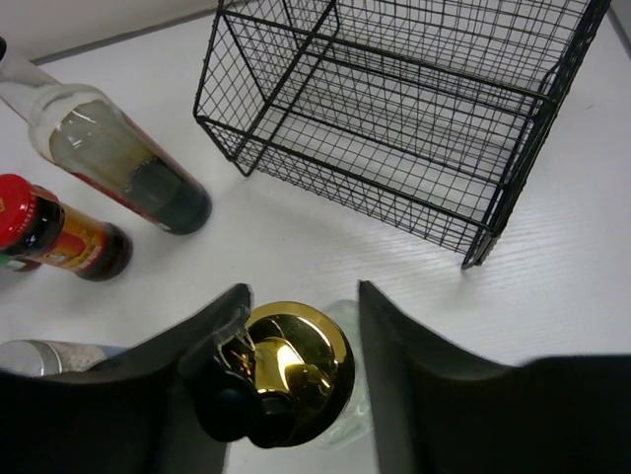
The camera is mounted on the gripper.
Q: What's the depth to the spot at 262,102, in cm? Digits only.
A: 45.8
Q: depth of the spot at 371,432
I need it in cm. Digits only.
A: 31.8
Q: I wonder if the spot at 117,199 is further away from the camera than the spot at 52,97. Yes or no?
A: yes
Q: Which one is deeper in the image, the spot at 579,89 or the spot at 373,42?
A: spot at 373,42
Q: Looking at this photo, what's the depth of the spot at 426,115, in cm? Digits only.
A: 40.4
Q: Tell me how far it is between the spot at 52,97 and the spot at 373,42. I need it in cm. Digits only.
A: 34.1
